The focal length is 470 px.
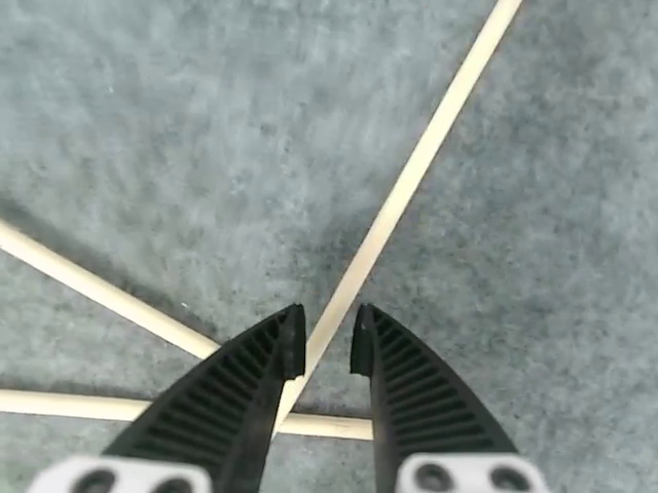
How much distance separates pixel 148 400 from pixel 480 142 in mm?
130

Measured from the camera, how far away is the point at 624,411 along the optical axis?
0.16 metres

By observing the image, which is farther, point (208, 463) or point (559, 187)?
point (559, 187)

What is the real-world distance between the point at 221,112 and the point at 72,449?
113 mm

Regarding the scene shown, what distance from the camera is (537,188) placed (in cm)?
14.6

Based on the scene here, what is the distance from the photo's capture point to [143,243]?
14.1cm

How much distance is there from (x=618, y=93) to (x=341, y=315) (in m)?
0.11

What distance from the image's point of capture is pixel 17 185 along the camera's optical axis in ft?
0.45

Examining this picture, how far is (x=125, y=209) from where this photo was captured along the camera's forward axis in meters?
0.14

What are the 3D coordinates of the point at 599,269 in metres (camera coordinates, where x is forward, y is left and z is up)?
(0.153, -0.090, -0.009)

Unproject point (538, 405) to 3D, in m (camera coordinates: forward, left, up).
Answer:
(0.159, -0.072, -0.055)

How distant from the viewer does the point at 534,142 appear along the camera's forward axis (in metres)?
0.14

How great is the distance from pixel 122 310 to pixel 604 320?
155mm

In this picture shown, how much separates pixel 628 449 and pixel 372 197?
0.434 ft

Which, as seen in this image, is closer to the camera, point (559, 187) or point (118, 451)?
point (118, 451)

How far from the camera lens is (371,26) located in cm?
13.8

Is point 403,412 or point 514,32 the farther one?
point 514,32

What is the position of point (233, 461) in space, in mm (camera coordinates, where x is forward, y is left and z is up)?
(81, 16, -38)

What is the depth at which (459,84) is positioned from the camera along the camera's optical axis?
0.460 feet

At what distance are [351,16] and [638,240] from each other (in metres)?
0.12

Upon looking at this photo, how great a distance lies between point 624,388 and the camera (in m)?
0.16
